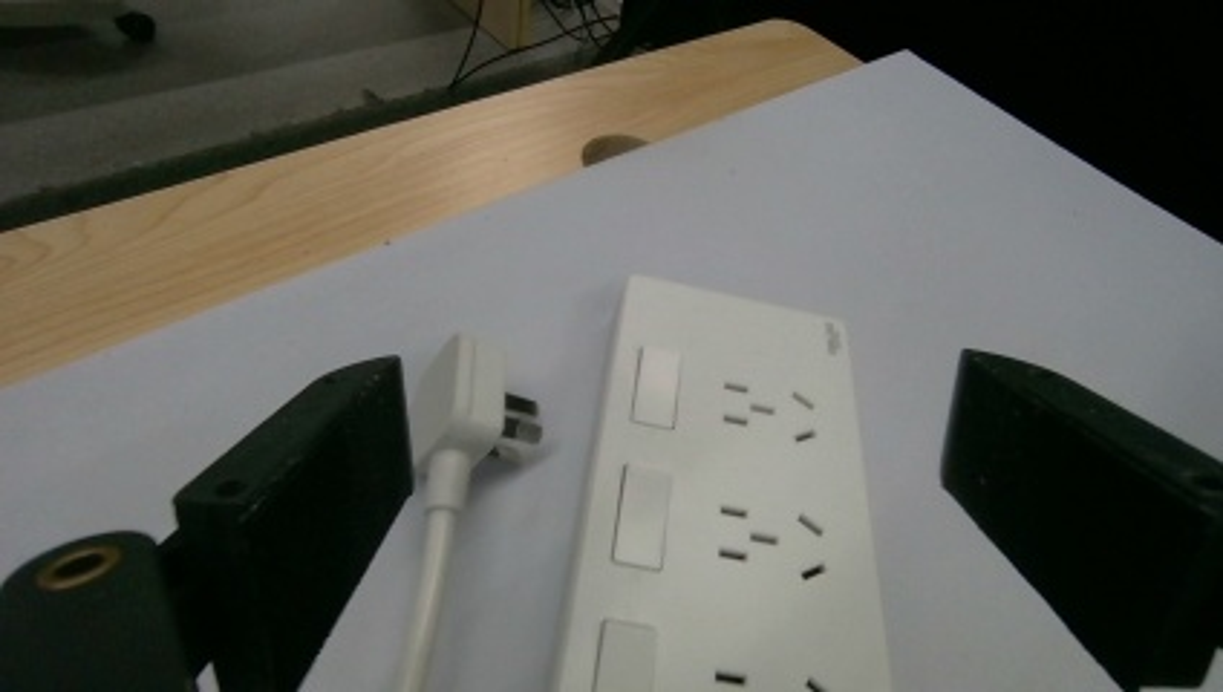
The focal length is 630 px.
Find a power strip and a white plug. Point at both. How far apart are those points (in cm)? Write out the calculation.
Power strip: at (725, 589), depth ~ 16.6 cm
White plug: at (474, 425), depth ~ 17.4 cm
Offset in the image plane ~ 8.1 cm
Depth offset = 17.4 - 16.6 = 0.8 cm
Total distance = sqrt(offset in the image plane**2 + depth offset**2) = sqrt(8.1**2 + 0.8**2) = 8.1 cm
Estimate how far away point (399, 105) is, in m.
1.333
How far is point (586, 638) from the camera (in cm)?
15.3
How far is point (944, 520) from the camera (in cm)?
21.9
